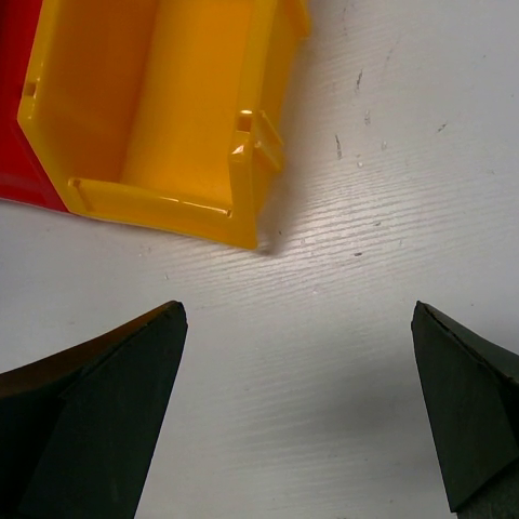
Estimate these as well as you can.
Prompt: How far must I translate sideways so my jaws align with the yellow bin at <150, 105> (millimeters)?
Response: Estimate: 106 mm left.

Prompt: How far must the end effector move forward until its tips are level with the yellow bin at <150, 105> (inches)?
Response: The yellow bin at <150, 105>: 7.1 in.

